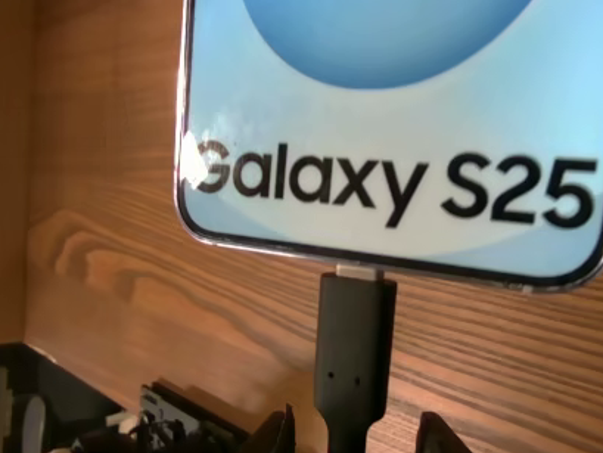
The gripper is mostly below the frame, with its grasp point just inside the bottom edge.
Quick one: lateral offset from the jaws to the phone in mm? Answer in JSON. Count right as positive.
Answer: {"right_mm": 8}
